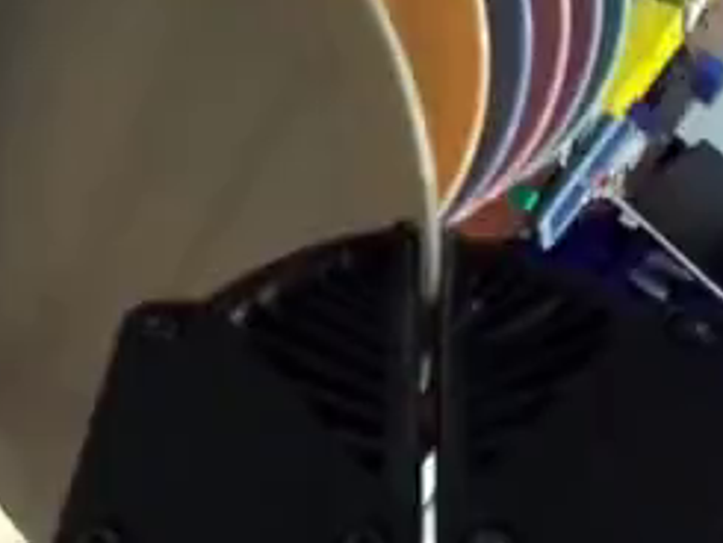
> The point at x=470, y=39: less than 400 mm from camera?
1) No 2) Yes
2) Yes
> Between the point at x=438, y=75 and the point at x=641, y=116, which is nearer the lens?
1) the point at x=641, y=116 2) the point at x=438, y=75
2) the point at x=438, y=75
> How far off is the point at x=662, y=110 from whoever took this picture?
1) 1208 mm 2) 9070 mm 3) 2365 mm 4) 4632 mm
3) 2365 mm
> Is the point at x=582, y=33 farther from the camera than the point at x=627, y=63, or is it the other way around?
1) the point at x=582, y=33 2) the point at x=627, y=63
2) the point at x=627, y=63
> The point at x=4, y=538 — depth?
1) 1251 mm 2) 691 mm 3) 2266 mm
2) 691 mm
